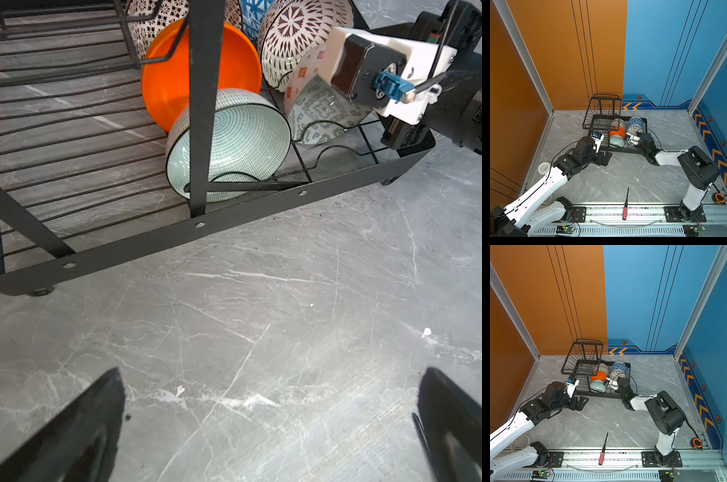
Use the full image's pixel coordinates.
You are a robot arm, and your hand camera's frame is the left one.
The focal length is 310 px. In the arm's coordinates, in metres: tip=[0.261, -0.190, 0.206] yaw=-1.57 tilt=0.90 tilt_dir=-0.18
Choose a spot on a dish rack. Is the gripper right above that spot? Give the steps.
Dish rack: at (179, 232)
Going straight down, the gripper lands at: (223, 368)
Gap right in the image ≈ -0.045 m
Gap up in the image ≈ 0.099 m
Image right, in the arm's axes = (cos(yaw), sin(yaw)) = (cos(-1.57), sin(-1.57)) = (0.001, -1.000)
Image up, in the arm's axes = (-sin(yaw), cos(yaw)) = (1.000, 0.001)
Move = gap right × image right + gap up × image up = -0.045 × (0.001, -1.000) + 0.099 × (1.000, 0.001) = (0.099, 0.045) m
New position = tip + move = (0.261, -0.190) + (0.099, 0.045) = (0.360, -0.145) m
Length of the move = √(0.099² + 0.045²) = 0.109 m
Lined up (within 0.02 m)? 0.109 ≥ 0.02, so no
